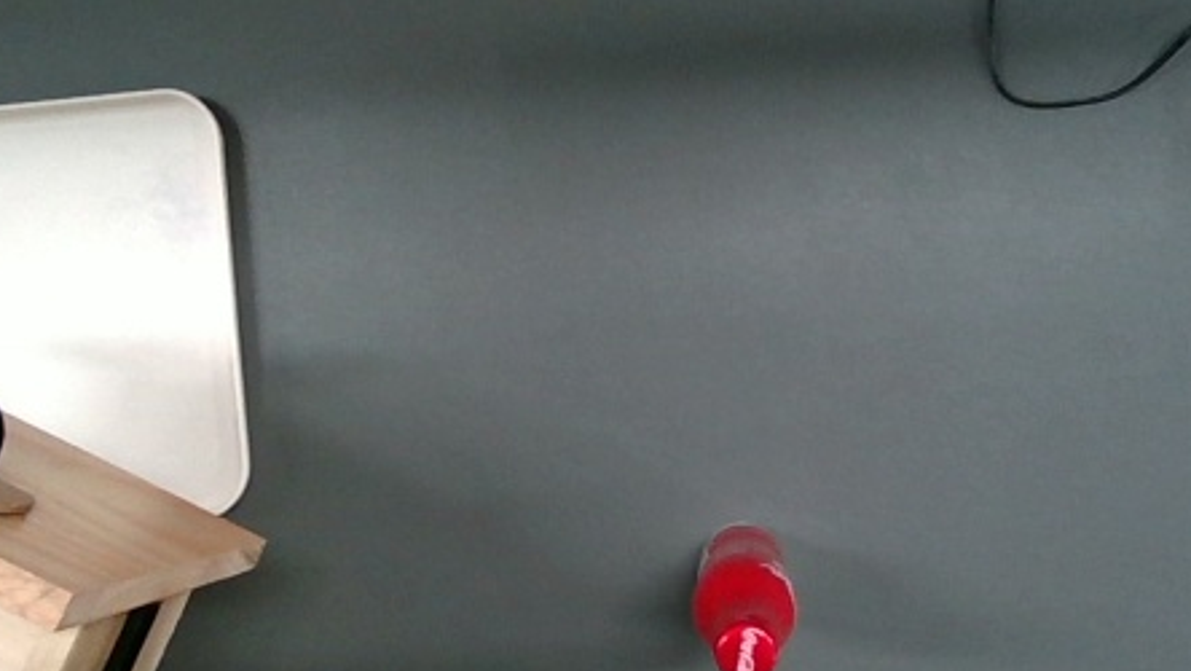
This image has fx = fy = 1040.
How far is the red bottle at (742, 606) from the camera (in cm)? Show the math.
Actual size ≈ 5.1 cm
Opposite edges: (693, 606), (798, 606)
Size in the image = 798 - 693 = 105 px
Depth = focal length * actual size / size in the image = 1040 * 5.1 / 105 = 50.5 cm
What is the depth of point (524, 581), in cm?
63.8
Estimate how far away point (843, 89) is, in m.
0.616
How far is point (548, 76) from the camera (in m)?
0.627
